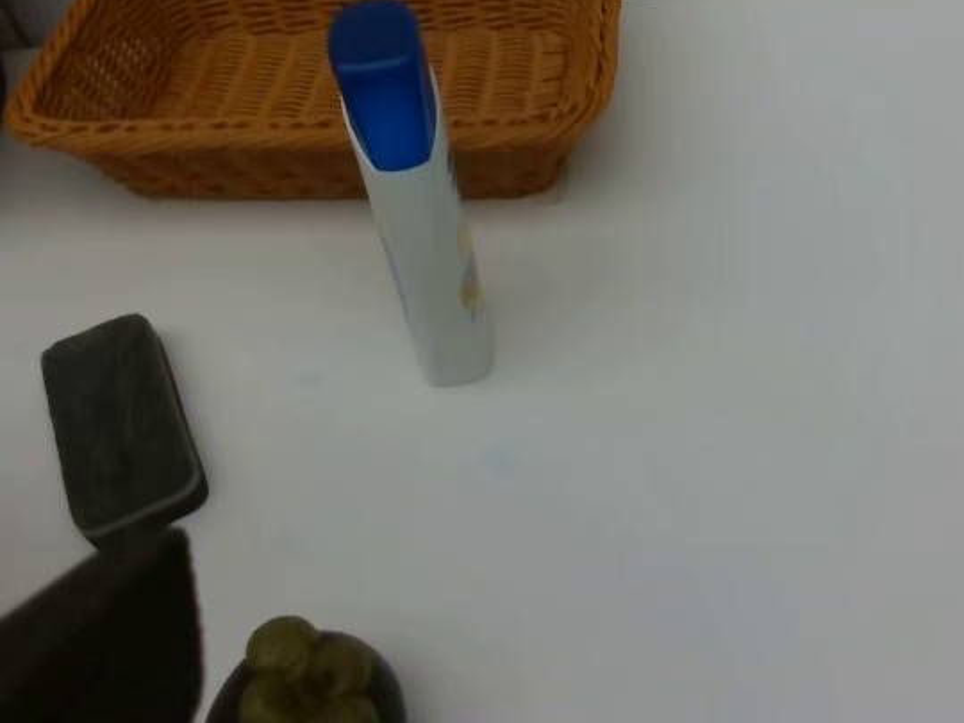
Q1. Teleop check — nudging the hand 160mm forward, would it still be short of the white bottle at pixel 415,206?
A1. yep

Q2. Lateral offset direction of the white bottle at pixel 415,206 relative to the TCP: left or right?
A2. left

